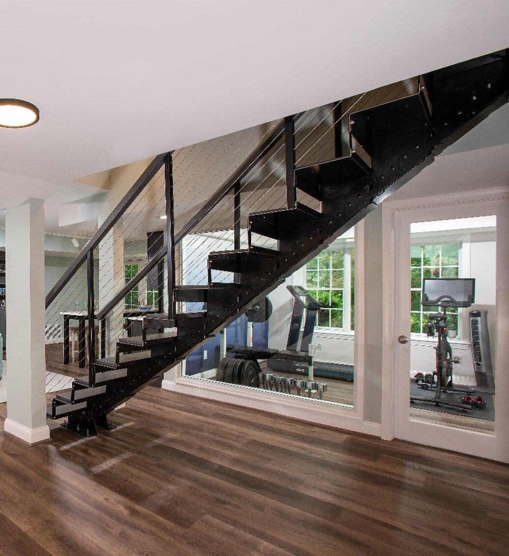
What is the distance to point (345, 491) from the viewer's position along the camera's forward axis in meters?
2.45

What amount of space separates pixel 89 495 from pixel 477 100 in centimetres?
312

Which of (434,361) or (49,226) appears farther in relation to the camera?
(49,226)

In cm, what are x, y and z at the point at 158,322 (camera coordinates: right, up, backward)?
(-67, -32, -263)

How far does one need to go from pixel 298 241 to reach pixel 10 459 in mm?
2750

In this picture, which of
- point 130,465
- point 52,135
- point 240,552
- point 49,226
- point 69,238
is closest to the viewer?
point 240,552

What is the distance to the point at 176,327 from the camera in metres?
2.76

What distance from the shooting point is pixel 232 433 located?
3.40 meters

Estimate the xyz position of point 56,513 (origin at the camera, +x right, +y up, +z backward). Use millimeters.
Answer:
(-1161, -1380, -2193)

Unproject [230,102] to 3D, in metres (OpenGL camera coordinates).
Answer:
(-0.12, 0.88, -1.88)

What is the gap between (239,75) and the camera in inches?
64.1

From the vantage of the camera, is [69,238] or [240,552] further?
[69,238]

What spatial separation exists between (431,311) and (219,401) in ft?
8.27

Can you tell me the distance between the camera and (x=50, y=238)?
8102 millimetres

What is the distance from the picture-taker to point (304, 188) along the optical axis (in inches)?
82.4

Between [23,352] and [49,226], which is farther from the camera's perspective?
[49,226]

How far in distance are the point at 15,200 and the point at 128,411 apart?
7.70 ft

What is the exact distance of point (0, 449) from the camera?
10.0 ft

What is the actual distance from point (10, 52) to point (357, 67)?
1.38 meters

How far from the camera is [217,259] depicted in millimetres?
2424

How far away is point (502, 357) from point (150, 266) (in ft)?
9.68

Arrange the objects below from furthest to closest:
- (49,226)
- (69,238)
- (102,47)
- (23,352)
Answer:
(69,238), (49,226), (23,352), (102,47)

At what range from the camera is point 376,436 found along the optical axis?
3.34m
